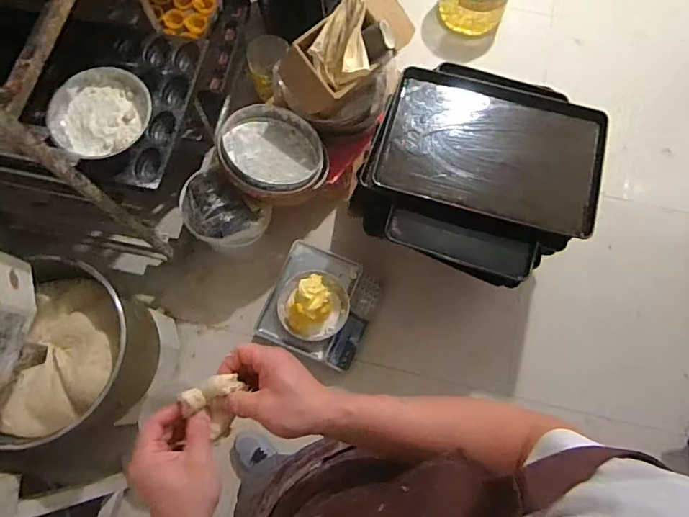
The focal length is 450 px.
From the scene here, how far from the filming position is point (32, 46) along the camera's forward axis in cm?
78.9

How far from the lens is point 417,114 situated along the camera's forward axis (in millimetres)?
1308

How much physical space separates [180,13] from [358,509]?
153.6 cm

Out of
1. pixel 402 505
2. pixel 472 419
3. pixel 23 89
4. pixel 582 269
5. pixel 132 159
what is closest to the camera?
pixel 402 505

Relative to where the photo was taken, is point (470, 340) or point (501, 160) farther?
point (470, 340)

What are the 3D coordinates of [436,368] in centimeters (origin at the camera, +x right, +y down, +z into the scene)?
(33.0, 39.3, 162.3)

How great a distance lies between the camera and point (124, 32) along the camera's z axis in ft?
3.490

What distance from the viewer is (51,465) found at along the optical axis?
1.180 m

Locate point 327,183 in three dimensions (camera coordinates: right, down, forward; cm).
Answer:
(-5.8, -26.1, 158.5)

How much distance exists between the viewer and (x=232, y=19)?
156.0 centimetres

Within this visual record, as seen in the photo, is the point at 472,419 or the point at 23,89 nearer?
the point at 472,419

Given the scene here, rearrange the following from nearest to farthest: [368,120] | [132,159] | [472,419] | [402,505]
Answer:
[402,505], [472,419], [132,159], [368,120]

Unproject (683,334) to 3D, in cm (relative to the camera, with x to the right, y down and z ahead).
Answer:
(118.5, 26.5, 158.3)

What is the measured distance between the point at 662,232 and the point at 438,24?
1.220m

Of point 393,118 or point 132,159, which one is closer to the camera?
point 132,159

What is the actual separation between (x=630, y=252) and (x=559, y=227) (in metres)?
0.632

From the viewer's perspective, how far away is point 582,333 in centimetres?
169.4

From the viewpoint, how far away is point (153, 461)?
16.96 inches

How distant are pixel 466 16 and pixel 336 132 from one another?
922 millimetres

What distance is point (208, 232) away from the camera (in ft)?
4.368

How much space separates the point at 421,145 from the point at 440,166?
0.271ft

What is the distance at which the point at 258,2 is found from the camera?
172.1 centimetres

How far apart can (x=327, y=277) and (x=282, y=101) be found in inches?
23.78
